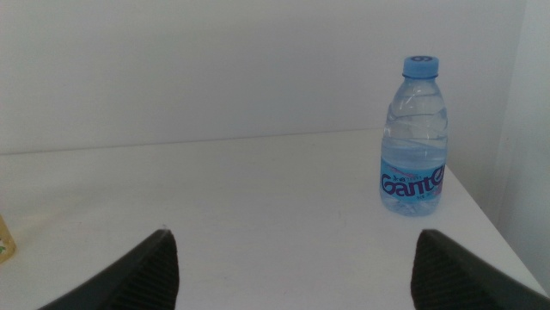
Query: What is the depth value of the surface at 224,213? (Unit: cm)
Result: The surface at 224,213 sits about 44.2 cm away.
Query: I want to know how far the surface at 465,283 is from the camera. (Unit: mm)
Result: It's roughly 89 mm from the lens.
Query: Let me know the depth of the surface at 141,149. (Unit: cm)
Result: Around 62.2 cm.
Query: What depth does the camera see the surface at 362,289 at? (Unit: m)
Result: I'd say 0.325 m.
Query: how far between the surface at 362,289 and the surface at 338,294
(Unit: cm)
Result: Best guess: 2.1 cm.
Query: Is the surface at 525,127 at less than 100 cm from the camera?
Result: yes
